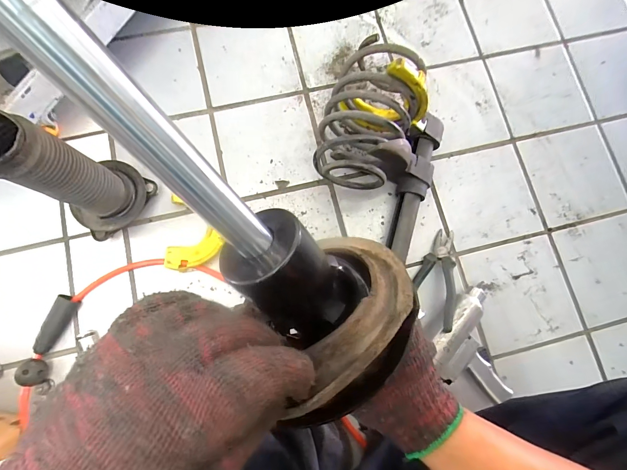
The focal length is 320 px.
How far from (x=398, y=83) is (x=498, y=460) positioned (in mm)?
526

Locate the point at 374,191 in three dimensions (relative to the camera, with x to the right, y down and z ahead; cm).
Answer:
(13.1, -9.4, 70.1)

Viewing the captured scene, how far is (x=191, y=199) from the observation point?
0.155 metres

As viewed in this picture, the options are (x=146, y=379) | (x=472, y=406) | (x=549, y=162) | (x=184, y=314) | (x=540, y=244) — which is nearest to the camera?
(x=146, y=379)

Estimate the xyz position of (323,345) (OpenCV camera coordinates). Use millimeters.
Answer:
(6, 65, 191)

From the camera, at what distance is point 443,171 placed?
72.4 centimetres

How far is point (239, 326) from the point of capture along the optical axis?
16.6 cm

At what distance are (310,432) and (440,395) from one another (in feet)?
0.899

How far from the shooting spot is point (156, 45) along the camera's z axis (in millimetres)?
740

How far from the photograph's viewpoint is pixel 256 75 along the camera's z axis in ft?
2.459

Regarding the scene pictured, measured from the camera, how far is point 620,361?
0.682 metres

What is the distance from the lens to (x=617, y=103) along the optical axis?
996mm

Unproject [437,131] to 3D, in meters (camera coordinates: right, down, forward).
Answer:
(0.257, -0.215, 0.673)

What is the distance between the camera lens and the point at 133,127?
127 millimetres

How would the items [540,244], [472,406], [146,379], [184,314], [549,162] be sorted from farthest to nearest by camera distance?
[549,162], [540,244], [472,406], [184,314], [146,379]

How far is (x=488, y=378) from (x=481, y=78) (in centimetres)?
69.9

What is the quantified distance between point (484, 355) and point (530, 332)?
4.95 inches

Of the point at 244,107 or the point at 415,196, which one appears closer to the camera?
the point at 415,196

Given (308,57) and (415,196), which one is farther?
(308,57)

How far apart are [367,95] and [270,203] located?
27.8cm

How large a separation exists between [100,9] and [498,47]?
913 mm

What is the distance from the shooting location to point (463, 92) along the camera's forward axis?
31.28 inches

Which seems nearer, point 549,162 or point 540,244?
point 540,244
